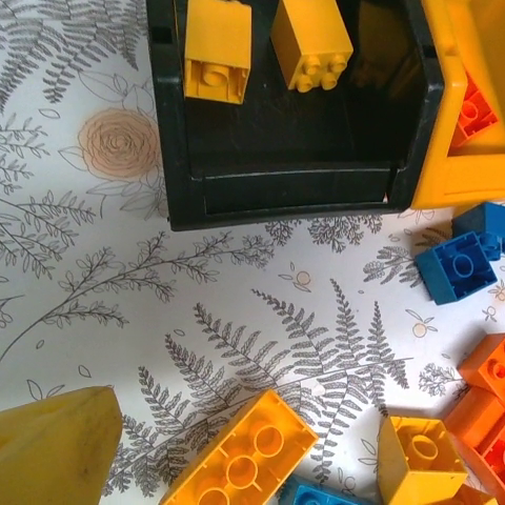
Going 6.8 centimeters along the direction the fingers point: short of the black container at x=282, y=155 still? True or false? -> true
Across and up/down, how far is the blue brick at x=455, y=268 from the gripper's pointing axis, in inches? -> 2.9 inches right and 1.3 inches down
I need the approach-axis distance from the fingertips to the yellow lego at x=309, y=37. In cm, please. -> 17.8 centimeters
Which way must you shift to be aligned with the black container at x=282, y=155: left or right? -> left
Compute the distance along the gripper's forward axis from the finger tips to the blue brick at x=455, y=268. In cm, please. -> 12.9 centimeters
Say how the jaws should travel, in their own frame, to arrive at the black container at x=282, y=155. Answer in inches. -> 0.8 inches left, 0.8 inches up and 6.4 inches forward
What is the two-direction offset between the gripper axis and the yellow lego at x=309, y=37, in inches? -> 0.2 inches left and 3.2 inches up
